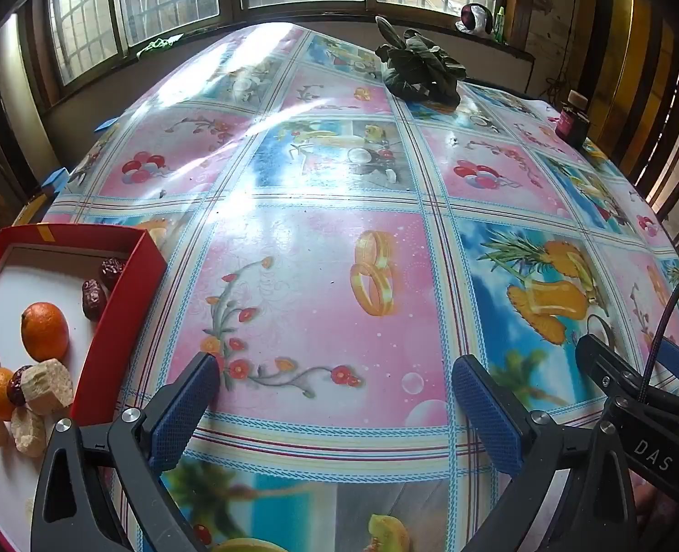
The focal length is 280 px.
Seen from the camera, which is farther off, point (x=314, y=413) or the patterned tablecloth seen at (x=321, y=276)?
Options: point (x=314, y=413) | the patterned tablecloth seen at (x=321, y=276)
the patterned tablecloth seen at (x=321, y=276)
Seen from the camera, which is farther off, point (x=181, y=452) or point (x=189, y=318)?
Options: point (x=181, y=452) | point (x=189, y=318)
point (x=189, y=318)
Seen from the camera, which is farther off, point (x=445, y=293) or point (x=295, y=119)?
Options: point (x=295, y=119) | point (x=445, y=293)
point (x=295, y=119)
